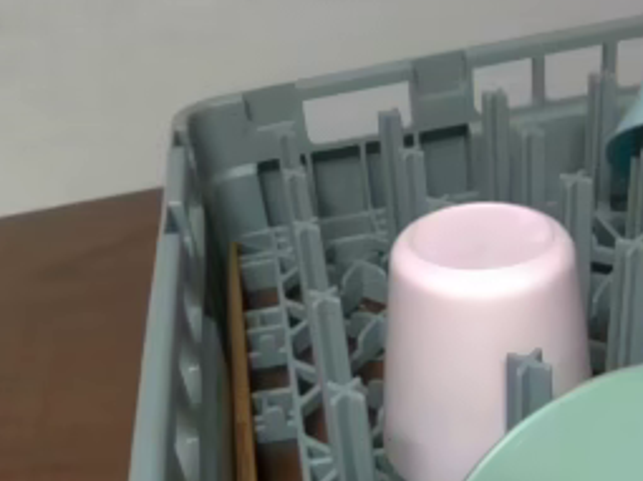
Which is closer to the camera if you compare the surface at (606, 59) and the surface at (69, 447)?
The surface at (69, 447).

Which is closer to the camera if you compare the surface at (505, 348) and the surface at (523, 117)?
The surface at (505, 348).

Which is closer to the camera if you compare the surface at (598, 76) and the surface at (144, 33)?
The surface at (598, 76).

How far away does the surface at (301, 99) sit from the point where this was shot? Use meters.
0.465 m.

